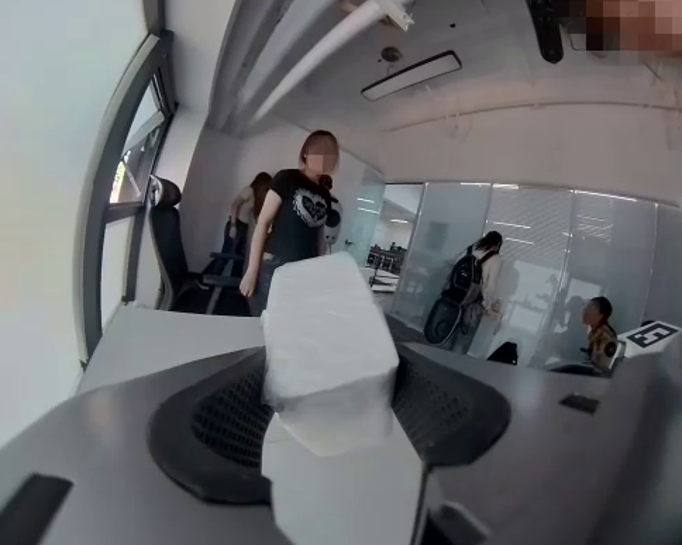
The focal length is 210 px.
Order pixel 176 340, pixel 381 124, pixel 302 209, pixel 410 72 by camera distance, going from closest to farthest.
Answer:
pixel 176 340
pixel 302 209
pixel 410 72
pixel 381 124

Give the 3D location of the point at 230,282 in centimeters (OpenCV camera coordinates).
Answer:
(-54.4, 5.9, 97.8)

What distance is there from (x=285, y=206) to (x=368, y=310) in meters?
0.961

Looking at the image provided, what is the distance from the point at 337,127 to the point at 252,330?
359.5 cm

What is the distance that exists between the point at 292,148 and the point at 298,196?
7.687 feet

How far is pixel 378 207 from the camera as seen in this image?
12.748ft

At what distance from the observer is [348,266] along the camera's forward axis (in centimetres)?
11.4

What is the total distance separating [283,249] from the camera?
3.231 feet

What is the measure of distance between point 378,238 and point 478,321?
2.510m

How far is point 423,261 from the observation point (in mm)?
3228

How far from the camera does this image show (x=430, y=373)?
2.79 inches

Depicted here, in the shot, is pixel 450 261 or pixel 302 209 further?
pixel 450 261

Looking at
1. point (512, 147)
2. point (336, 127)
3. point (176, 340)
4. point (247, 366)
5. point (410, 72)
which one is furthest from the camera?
point (336, 127)

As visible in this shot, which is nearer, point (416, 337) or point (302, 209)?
point (302, 209)

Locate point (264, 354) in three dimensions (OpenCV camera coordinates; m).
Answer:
(-0.033, 0.036, 0.088)

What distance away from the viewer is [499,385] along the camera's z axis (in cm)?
5.2

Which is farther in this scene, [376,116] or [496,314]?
[376,116]

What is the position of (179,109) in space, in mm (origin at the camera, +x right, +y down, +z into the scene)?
(-1326, -1293, 1144)

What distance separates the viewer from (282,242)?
98.3cm

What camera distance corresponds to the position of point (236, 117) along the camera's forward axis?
1760 mm

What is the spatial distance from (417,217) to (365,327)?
141.90 inches

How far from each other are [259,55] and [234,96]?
704mm

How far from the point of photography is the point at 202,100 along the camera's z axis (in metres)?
1.058
